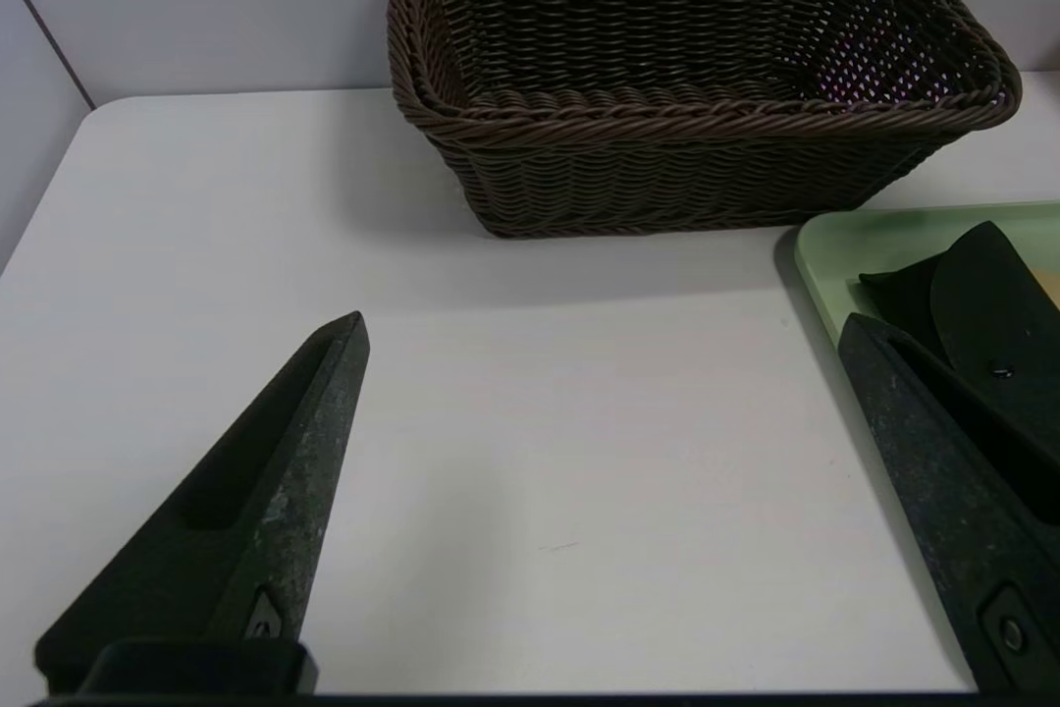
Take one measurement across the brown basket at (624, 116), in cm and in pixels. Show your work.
True span ≈ 26.8 cm
Edges: (406, 118), (1007, 118)
Span in pixels = 1007 - 406 = 601 px
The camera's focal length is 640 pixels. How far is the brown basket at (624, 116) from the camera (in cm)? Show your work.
Depth = focal length · true span / span in pixels = 640 · 26.8 / 601 = 28.5 cm
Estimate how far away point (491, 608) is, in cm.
24.5
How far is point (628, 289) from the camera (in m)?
0.343
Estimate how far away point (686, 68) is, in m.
0.431
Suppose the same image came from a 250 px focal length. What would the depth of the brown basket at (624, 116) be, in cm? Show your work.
Depth = focal length · true span / span in pixels = 250 · 26.8 / 601 = 11.1 cm
